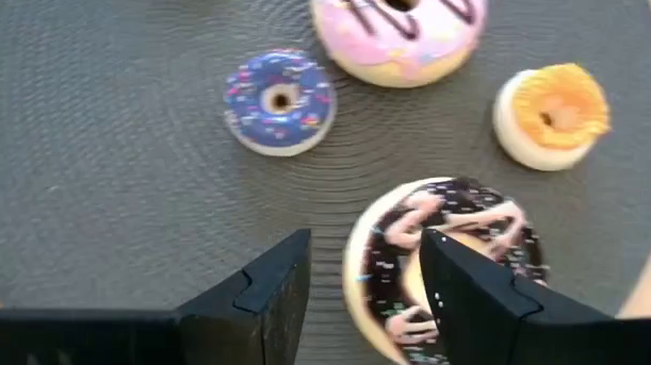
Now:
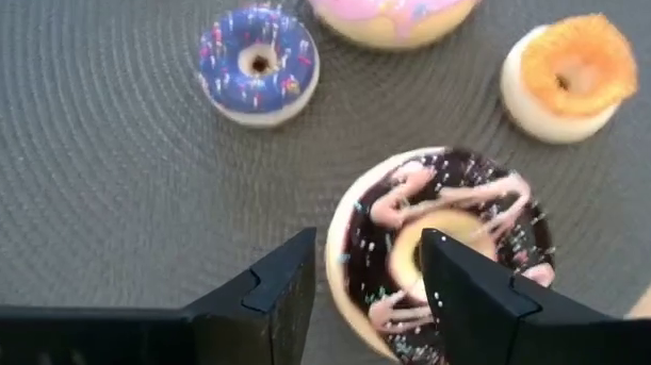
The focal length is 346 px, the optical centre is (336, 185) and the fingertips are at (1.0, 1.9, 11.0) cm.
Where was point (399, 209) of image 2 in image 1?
[411, 232]
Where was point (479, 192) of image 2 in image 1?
[481, 217]
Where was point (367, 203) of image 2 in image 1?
[382, 228]
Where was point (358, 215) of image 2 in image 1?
[374, 238]
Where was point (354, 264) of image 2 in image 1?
[375, 282]
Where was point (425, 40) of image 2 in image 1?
[428, 82]
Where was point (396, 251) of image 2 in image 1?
[410, 270]
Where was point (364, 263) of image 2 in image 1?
[379, 281]
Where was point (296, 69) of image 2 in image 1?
[314, 107]
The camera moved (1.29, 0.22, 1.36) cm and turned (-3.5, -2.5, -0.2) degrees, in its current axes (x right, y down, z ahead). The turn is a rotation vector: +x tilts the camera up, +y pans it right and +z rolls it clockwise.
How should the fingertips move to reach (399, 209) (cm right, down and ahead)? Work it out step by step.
In image 1: (411, 232)
Lens distortion: small
With the camera's turn undone = (411, 232) rotated by (3.5, 2.5, 0.2) degrees = (426, 211)
Disparity in x = 426 - 399 = 27 px
Pixels from centre = 426 - 336 = 90 px
Depth = (focal length * move right - pixels from centre * move ahead) / disparity = (346 * 1.29 - 90 * 1.36) / 27 = (446.34 - 122.4) / 27 = 323.94 / 27 = 12.0 cm
Right of the camera = (x - centre x) * depth / focal length = (399 - 336) * 12.0 / 346 = 2.2 cm
Down from the camera = (y - centre y) * depth / focal length = (209 - 185) * 12.0 / 346 = 0.8 cm
Offset = (right, down, depth) - fingertips = (2.2, 0.8, 12.0) - (1.0, 1.9, 11.0) = (1.2, -1.1, 1.0) cm
Between the fingers? maybe
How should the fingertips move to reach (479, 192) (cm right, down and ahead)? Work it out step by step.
In image 1: (481, 217)
Lens distortion: small
With the camera's turn undone = (481, 217) rotated by (3.5, 2.5, 0.2) degrees = (498, 197)
Disparity in x = 498 - 479 = 19 px
Pixels from centre = 498 - 336 = 162 px
Depth = (focal length * move right - pixels from centre * move ahead) / disparity = (346 * 1.29 - 162 * 1.36) / 19 = (446.34 - 220.32) / 19 = 226.02 / 19 = 11.9 cm
Right of the camera = (x - centre x) * depth / focal length = (479 - 336) * 11.9 / 346 = 4.9 cm
Down from the camera = (y - centre y) * depth / focal length = (192 - 185) * 11.9 / 346 = 0.2 cm
Offset = (right, down, depth) - fingertips = (4.9, 0.2, 11.9) - (1.0, 1.9, 11.0) = (3.9, -1.7, 0.9) cm
Between the fingers? maybe
